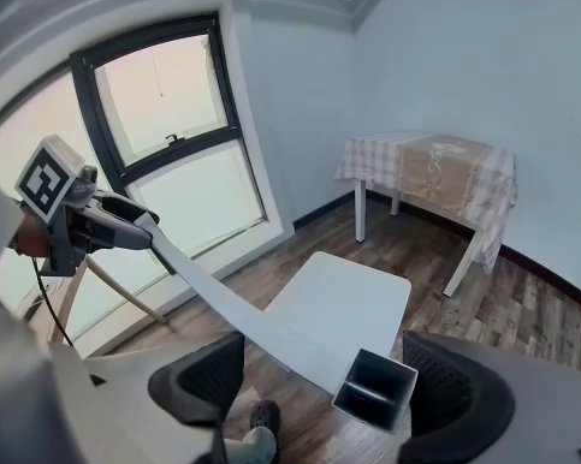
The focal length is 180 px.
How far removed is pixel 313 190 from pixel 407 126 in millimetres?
921

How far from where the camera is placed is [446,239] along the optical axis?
1104 mm

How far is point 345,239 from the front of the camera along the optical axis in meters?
1.39

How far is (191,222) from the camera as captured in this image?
4.663 ft

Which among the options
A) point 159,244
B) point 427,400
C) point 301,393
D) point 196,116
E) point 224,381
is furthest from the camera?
point 196,116

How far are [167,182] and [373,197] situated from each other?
1823 millimetres

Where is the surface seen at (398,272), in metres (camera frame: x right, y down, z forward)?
(0.686, 0.256, 1.019)

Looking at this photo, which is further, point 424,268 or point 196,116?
point 196,116

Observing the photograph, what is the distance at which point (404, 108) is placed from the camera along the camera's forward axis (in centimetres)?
107.1

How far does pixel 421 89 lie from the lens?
89.5 centimetres

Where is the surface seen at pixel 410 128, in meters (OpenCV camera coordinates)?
(0.875, -0.814, 1.102)

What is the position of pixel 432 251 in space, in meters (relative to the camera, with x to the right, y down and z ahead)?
(1.008, 0.133, 1.061)

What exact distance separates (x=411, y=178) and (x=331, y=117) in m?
0.94

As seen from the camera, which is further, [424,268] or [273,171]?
[273,171]

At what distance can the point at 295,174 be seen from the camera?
1382 millimetres

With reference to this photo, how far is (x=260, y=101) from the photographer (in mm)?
1001

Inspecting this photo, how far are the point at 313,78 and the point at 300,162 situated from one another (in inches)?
24.96

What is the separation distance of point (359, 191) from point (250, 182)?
898 millimetres

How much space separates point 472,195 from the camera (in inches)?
19.22

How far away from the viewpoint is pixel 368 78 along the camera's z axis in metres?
1.18

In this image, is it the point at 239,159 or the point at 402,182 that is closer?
the point at 402,182

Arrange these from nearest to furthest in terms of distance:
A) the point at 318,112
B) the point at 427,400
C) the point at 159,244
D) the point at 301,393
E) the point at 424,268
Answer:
the point at 427,400 < the point at 159,244 < the point at 301,393 < the point at 424,268 < the point at 318,112

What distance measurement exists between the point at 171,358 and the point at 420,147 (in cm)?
94.4
